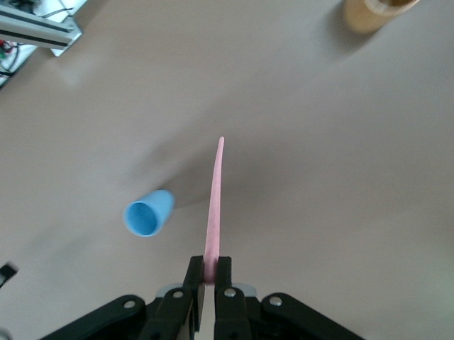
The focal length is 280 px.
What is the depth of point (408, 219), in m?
0.56
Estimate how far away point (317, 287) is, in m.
0.65
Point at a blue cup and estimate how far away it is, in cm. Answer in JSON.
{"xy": [145, 216], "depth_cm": 61.6}
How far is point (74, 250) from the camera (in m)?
0.75
